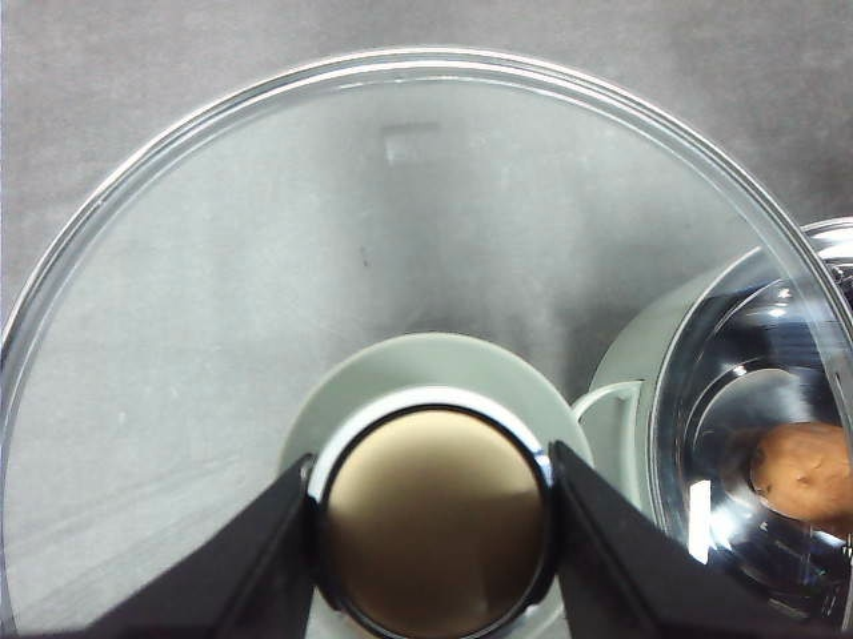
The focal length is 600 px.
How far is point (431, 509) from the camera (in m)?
0.104
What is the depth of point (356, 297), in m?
0.425
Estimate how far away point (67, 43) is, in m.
0.470
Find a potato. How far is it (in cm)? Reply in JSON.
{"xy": [801, 475], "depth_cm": 31.1}
